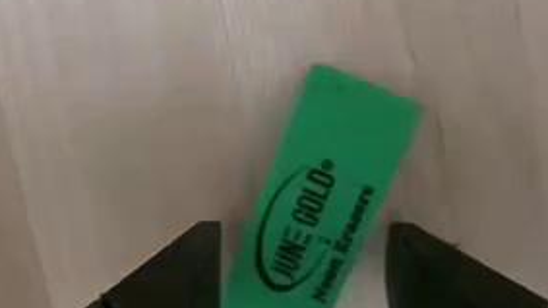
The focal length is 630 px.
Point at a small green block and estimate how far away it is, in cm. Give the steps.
Position in the image: (322, 214)
Opposite edges: (262, 193), (369, 234)
Apparent size = sqrt((369 - 262)^2 + (234 - 193)^2) = 115 px
True size ≈ 1.8 cm
Depth = focal length * true size / apparent size = 630 * 1.8 / 115 = 9.9 cm
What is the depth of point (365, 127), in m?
0.10
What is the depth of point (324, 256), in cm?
10.0
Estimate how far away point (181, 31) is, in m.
0.10
